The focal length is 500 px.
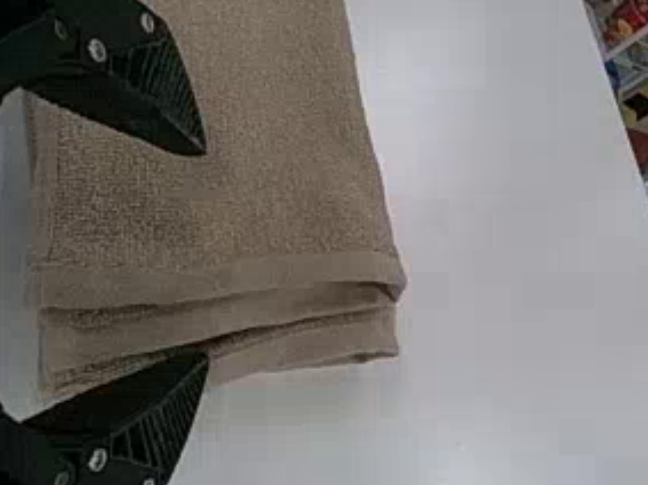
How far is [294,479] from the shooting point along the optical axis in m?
0.235

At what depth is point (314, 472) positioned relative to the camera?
240mm

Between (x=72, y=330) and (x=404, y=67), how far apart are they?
0.278 metres

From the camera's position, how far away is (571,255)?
15.02 inches

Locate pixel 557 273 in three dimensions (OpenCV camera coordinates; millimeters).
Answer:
(182, 24, 366)

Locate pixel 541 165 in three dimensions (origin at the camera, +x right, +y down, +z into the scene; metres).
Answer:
(0.185, -0.066, 0.403)

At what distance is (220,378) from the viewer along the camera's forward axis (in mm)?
235

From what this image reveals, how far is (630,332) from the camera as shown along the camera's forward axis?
0.381m

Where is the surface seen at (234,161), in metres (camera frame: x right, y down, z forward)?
(-0.043, -0.040, 0.257)

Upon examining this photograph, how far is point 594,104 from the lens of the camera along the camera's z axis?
0.480 meters

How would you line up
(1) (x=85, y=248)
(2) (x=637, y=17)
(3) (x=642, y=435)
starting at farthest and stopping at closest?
(2) (x=637, y=17) → (3) (x=642, y=435) → (1) (x=85, y=248)

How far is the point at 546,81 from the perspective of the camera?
452mm

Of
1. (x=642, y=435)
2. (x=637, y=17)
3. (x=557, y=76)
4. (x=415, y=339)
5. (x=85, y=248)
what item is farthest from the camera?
(x=637, y=17)

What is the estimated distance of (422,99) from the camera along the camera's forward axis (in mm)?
365

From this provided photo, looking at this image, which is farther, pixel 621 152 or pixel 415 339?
pixel 621 152

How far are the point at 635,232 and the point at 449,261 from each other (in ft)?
0.792

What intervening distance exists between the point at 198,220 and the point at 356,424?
13.0cm

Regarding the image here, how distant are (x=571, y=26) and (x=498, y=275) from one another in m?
0.346

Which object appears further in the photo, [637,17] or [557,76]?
[637,17]

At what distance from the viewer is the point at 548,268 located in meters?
0.363

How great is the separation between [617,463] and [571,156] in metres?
0.259

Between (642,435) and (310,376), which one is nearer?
(310,376)

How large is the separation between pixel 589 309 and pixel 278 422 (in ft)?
0.873
